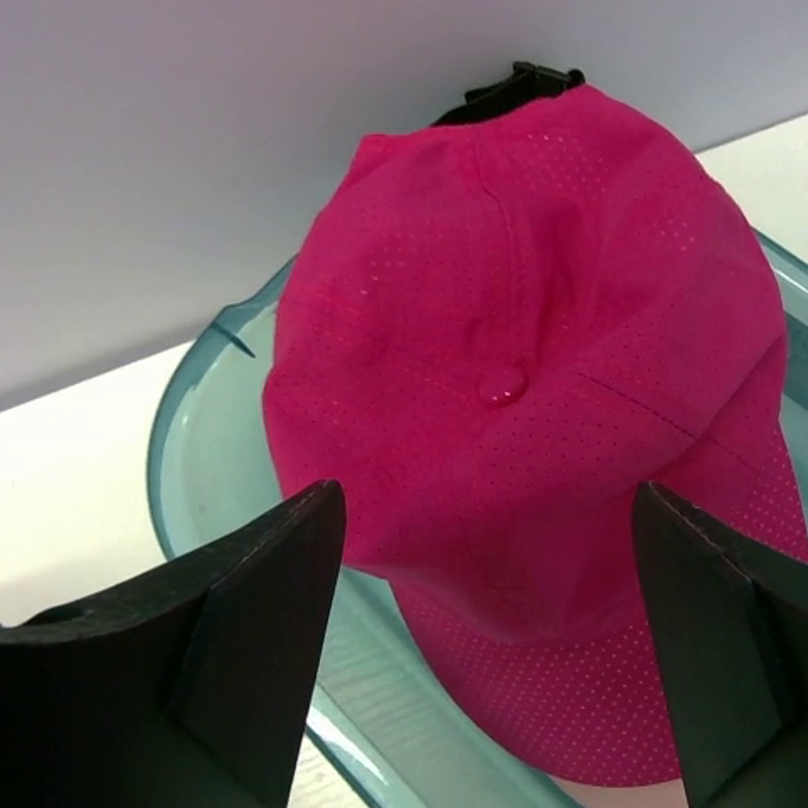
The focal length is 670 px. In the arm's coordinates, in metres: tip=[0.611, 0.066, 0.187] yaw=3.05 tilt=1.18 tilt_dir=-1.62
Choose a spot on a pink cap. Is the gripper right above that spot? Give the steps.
Pink cap: pixel (531, 312)
Spot straight below the gripper: (482, 499)
Offset right in the image ≈ 0.012 m
Offset up in the image ≈ 0.063 m
Image right, in the arm's axes = (cos(yaw), sin(yaw)) = (cos(3.05), sin(3.05)) = (-0.996, 0.091)
Image up, in the arm's axes = (-sin(yaw), cos(yaw)) = (-0.091, -0.996)
Move = offset right × image right + offset up × image up = 0.012 × (-0.996, 0.091) + 0.063 × (-0.091, -0.996) = (-0.018, -0.062) m
New position = tip + move = (0.611, 0.066) + (-0.018, -0.062) = (0.593, 0.004) m
Distance to move = √((-0.018)² + (-0.062)²) = 0.065 m
Lined up (within 0.02 m)? 0.065 ≥ 0.02, so no
